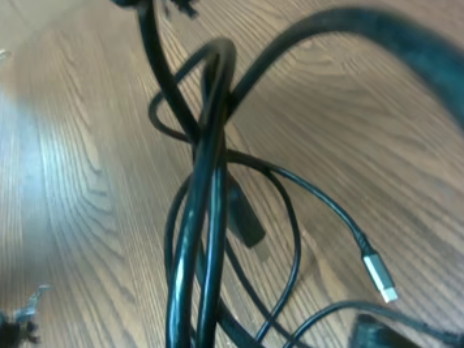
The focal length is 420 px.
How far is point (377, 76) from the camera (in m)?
0.410
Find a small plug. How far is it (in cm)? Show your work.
Pixel: (378, 271)
Edge pixels: (367, 249), (392, 300)
Apparent size = √((392 - 367)² + (300 - 249)²) = 57 px
Real size ≈ 4.0 cm
Distance = focal length · real size / apparent size = 420 · 4.0 / 57 = 29.5 cm
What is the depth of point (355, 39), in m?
0.450
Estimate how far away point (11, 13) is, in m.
0.812
